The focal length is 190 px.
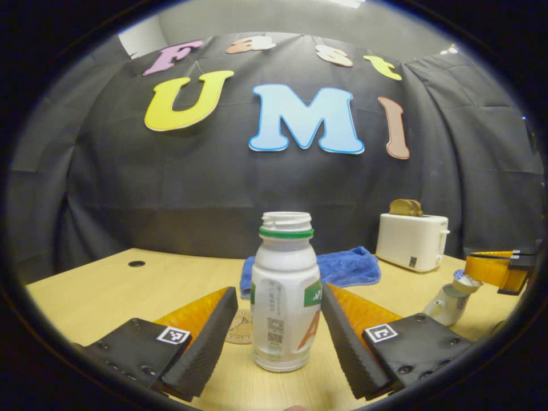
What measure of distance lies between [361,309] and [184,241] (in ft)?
1.937

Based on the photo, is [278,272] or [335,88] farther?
[335,88]

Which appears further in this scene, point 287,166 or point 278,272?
point 287,166

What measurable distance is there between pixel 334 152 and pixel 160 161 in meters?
0.578

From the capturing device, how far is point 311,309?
0.386ft

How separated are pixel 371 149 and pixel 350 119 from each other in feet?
0.481

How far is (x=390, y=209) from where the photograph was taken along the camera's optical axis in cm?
54.4

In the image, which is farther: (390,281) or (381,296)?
(390,281)

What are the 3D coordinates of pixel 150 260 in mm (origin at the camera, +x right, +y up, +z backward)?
(-424, -211, -502)

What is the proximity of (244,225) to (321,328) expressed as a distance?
1.330 feet

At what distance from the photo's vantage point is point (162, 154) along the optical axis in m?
0.511

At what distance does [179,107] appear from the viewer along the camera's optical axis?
0.495m

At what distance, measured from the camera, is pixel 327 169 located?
565 millimetres

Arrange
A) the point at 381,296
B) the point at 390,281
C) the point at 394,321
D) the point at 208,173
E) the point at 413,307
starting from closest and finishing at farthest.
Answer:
the point at 394,321, the point at 413,307, the point at 381,296, the point at 390,281, the point at 208,173

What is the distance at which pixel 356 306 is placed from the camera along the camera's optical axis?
0.321ft

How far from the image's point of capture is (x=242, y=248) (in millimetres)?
574

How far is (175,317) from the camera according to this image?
8.3 cm

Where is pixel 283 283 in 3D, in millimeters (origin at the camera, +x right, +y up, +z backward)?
(6, -58, -112)

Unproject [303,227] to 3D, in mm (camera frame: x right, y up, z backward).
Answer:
(20, -17, -122)

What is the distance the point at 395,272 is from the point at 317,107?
648 millimetres

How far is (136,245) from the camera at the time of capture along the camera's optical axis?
1.807ft

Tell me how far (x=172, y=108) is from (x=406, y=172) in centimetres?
94.3

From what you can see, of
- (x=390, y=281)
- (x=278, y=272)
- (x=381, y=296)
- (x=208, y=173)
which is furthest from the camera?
(x=208, y=173)
